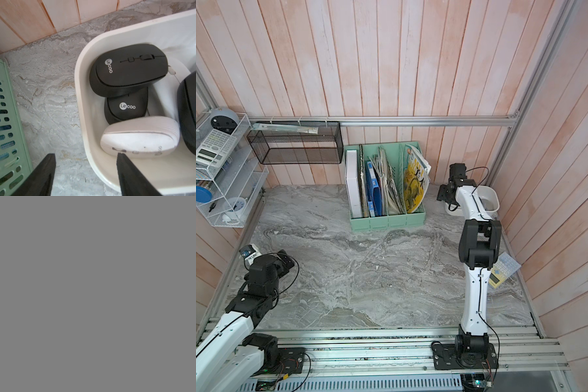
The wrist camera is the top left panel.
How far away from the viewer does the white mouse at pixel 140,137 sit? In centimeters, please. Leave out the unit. 12.3
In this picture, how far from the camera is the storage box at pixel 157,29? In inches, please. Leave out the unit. 5.0
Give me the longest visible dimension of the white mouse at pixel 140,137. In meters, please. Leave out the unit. 0.090
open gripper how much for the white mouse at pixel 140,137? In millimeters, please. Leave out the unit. 49
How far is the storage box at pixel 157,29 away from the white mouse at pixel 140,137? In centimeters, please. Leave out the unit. 11.9
